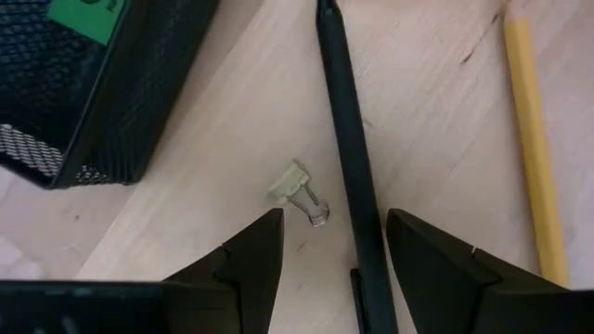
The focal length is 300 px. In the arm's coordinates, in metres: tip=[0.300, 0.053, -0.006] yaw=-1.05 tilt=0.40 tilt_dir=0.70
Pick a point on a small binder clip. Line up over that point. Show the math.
Small binder clip: pixel (290, 190)
Going straight down, the gripper lands at: (327, 221)
Offset right in the picture ~ -0.014 m
Offset up in the picture ~ 0.012 m
Picture right, in the arm's axes = (cos(yaw), sin(yaw)) = (cos(-1.05), sin(-1.05)) = (0.498, -0.867)
Picture up, in the arm's axes = (-sin(yaw), cos(yaw)) = (0.867, 0.498)
Move = offset right * picture right + offset up * picture up = -0.014 * (0.498, -0.867) + 0.012 * (0.867, 0.498) = (0.003, 0.018) m
New position = tip + move = (0.300, 0.053) + (0.003, 0.018) = (0.303, 0.071) m
Length of the move = sqrt(0.003**2 + 0.018**2) = 0.018 m
Lined up before the move (within 0.02 m)? 0.018 < 0.02, so yes
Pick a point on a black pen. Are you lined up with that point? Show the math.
Black pen: pixel (376, 312)
Going straight down, the gripper lands at: (327, 221)
Offset right in the picture ~ 0.017 m
Offset up in the picture ~ -0.032 m
Picture right, in the arm's axes = (cos(yaw), sin(yaw)) = (cos(-1.05), sin(-1.05)) = (0.498, -0.867)
Picture up, in the arm's axes = (-sin(yaw), cos(yaw)) = (0.867, 0.498)
Move = offset right * picture right + offset up * picture up = 0.017 * (0.498, -0.867) + (-0.032) * (0.867, 0.498) = (-0.019, -0.031) m
New position = tip + move = (0.300, 0.053) + (-0.019, -0.031) = (0.281, 0.022) m
Length of the move = sqrt((-0.019)**2 + (-0.031)**2) = 0.036 m
Lined up (within 0.02 m)? 0.036 >= 0.02, so no
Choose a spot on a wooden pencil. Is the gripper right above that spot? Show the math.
Wooden pencil: pixel (516, 26)
Going straight down, the gripper lands at: (327, 221)
Offset right in the picture ~ 0.064 m
Offset up in the picture ~ 0.067 m
Picture right, in the arm's axes = (cos(yaw), sin(yaw)) = (cos(-1.05), sin(-1.05)) = (0.498, -0.867)
Picture up, in the arm's axes = (-sin(yaw), cos(yaw)) = (0.867, 0.498)
Move = offset right * picture right + offset up * picture up = 0.064 * (0.498, -0.867) + 0.067 * (0.867, 0.498) = (0.090, -0.022) m
New position = tip + move = (0.300, 0.053) + (0.090, -0.022) = (0.390, 0.031) m
Length of the move = sqrt(0.090**2 + (-0.022)**2) = 0.093 m
Lined up (within 0.02 m)? 0.093 >= 0.02, so no
